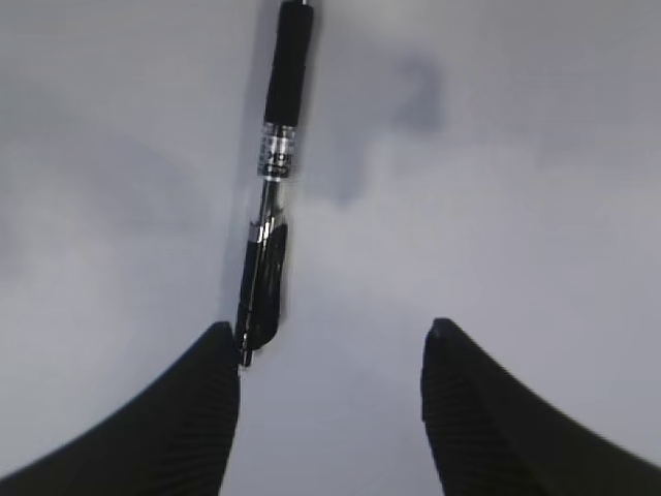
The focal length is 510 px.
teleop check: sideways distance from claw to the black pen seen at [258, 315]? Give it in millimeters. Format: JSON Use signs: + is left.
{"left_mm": 25}
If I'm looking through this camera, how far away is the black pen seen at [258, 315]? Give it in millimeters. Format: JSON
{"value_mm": 190}
